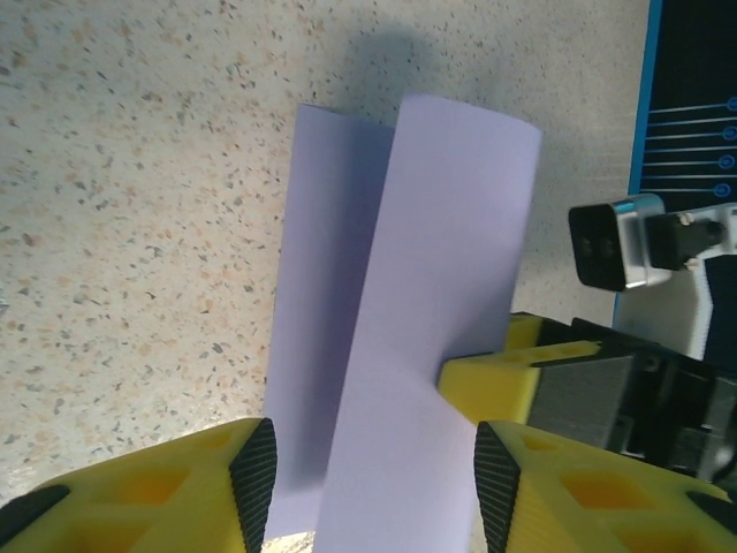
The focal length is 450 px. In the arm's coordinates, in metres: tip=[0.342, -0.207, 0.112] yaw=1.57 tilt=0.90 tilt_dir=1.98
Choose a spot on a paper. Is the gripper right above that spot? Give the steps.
Paper: pixel (446, 250)
Spot straight below the gripper: (163, 342)
Offset right in the image ~ 0.090 m
Offset up in the image ~ 0.030 m
Image right, in the arm's axes = (cos(yaw), sin(yaw)) = (cos(1.57), sin(1.57)) = (0.001, 1.000)
Image up, in the arm's axes = (-sin(yaw), cos(yaw)) = (-1.000, 0.001)
Move = offset right * image right + offset up * image up = 0.090 * (0.001, 1.000) + 0.030 * (-1.000, 0.001) = (-0.030, 0.090) m
New position = tip + move = (0.342, -0.207) + (-0.030, 0.090) = (0.312, -0.117) m
Length of the move = sqrt((-0.030)**2 + 0.090**2) = 0.095 m
Lined up (within 0.02 m)? 0.095 >= 0.02, so no
